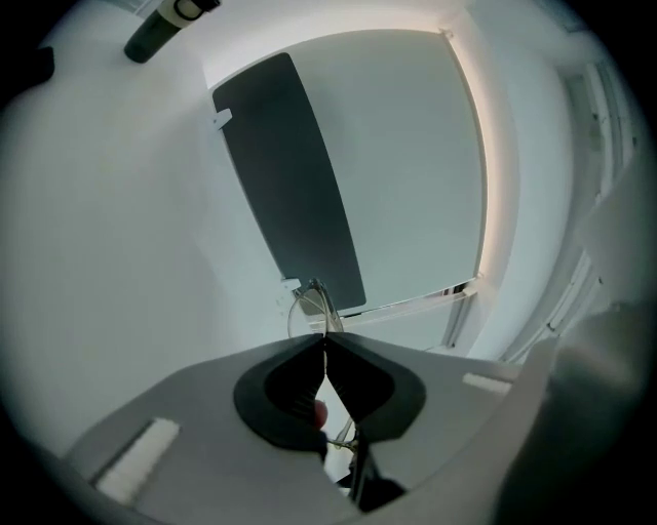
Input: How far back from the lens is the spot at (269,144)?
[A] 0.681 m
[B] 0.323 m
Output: B
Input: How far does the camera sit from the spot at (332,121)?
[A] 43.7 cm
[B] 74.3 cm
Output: A
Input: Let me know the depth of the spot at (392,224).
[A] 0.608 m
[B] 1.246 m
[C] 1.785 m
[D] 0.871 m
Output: A
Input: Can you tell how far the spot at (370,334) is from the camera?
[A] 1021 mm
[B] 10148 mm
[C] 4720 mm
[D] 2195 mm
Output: A
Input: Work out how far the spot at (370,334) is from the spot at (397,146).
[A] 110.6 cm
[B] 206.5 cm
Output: A
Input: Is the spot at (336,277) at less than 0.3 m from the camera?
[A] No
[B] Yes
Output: A
